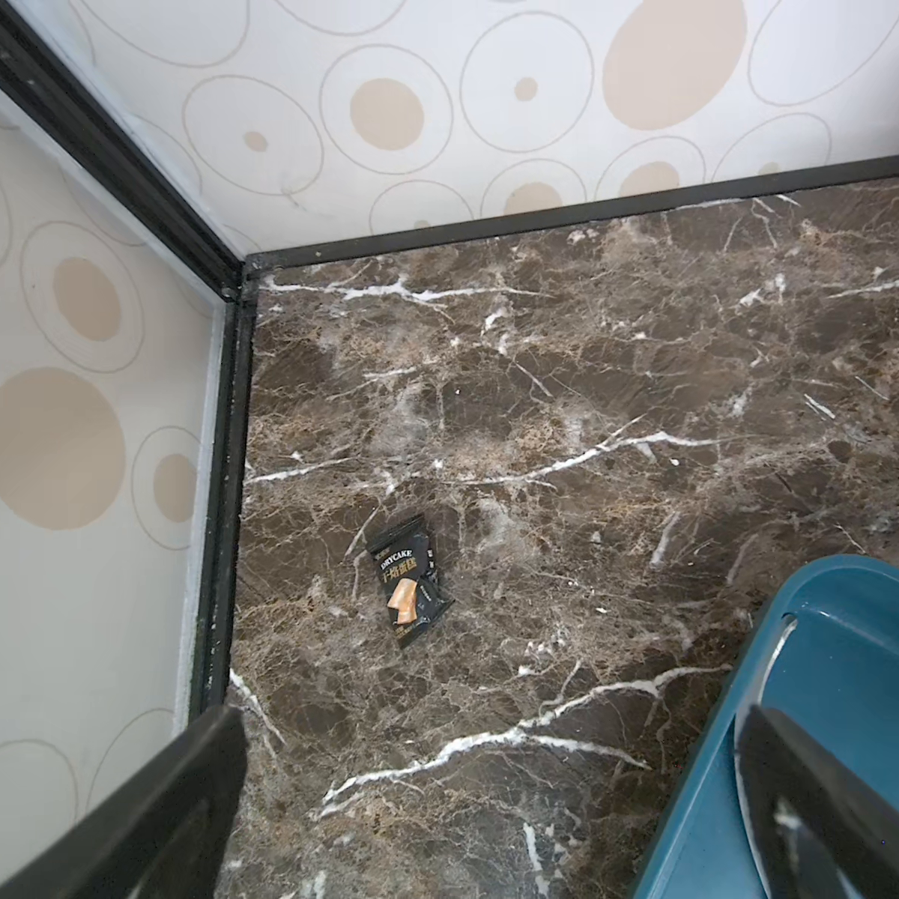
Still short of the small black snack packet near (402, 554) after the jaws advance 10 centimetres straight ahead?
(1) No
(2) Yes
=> 2
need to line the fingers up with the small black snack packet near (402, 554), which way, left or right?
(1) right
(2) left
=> 2
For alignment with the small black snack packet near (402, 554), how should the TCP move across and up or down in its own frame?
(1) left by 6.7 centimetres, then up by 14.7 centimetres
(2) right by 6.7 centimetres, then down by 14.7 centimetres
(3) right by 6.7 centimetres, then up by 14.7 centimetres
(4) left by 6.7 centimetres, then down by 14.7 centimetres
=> 4
